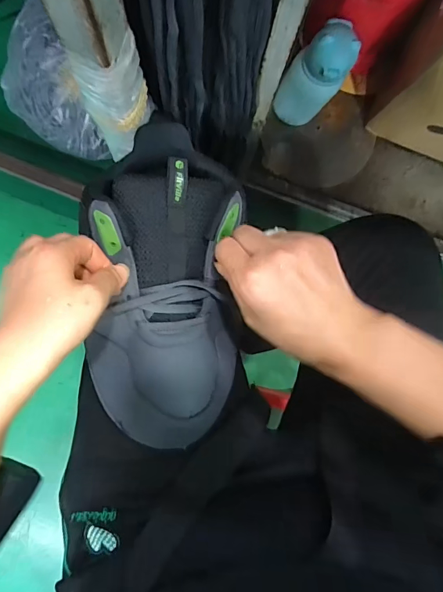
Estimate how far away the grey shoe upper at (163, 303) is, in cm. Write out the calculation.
Opposite edges: (167, 119), (153, 449)
Actual size ≈ 28.0 cm
Size in pixels = √((167 - 153)² + (449 - 119)²) = 330 px
Focal length ≈ 410 px
Distance = focal length · actual size / size in pixels = 410 · 28.0 / 330 = 34.8 cm
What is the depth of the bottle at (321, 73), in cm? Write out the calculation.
Opposite edges: (354, 32), (277, 117)
Actual size ≈ 17.2 cm
Size in pixels = √((354 - 277)² + (117 - 32)²) = 115 px
Distance = focal length · actual size / size in pixels = 410 · 17.2 / 115 = 61.3 cm
